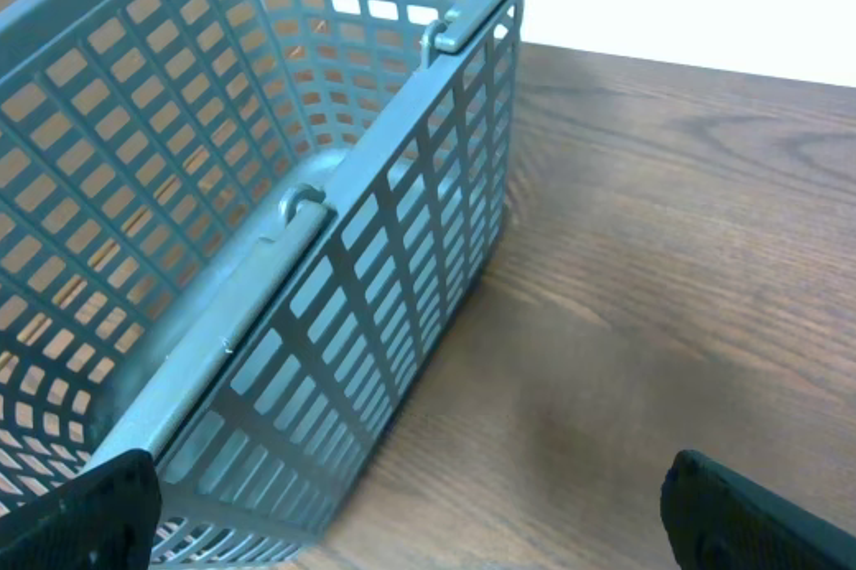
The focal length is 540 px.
side shift to align with the basket at [193, 168] = left by 18 centimeters
remaining gripper advance to the basket at [193, 168] = 38 centimeters
